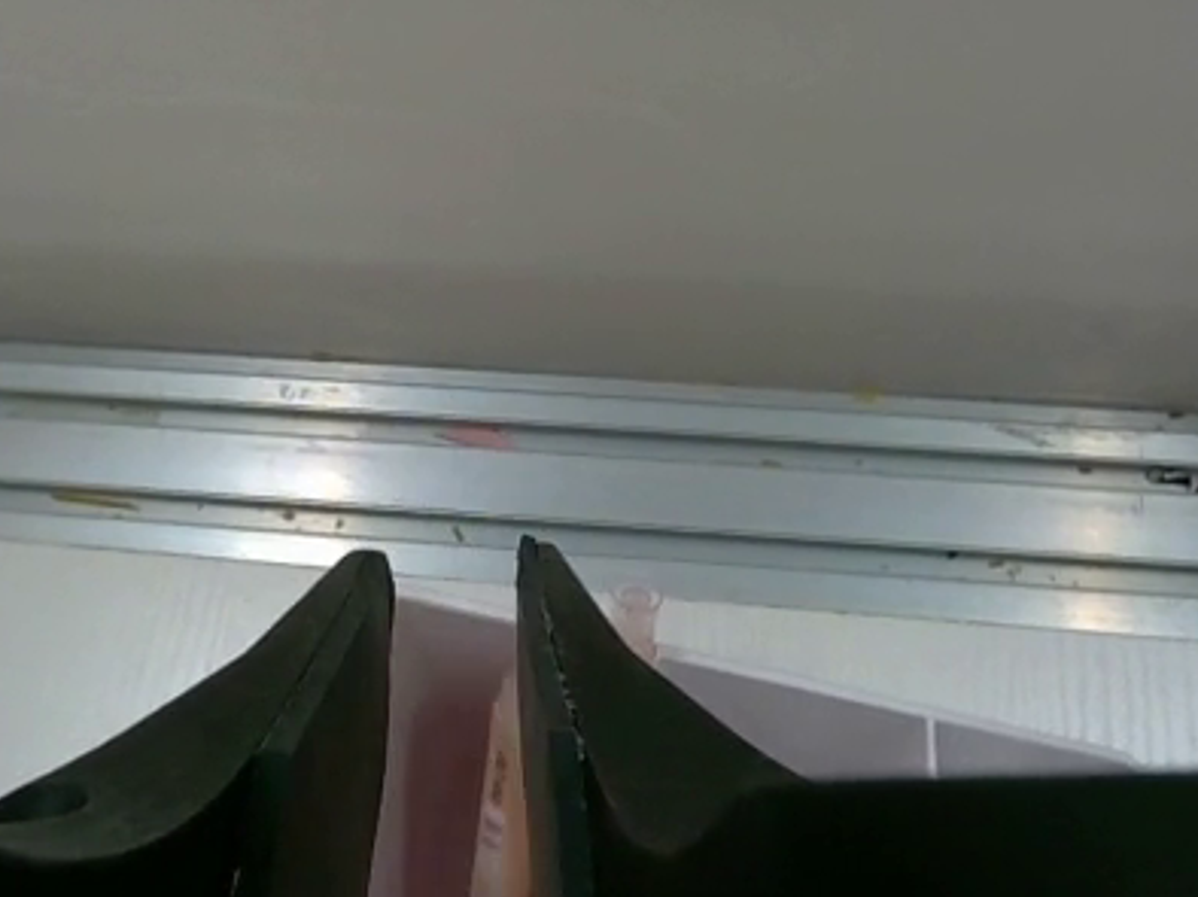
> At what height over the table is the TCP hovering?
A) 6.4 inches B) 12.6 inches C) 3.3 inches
A
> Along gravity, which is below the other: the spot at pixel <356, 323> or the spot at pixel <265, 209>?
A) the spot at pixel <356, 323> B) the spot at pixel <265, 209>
A
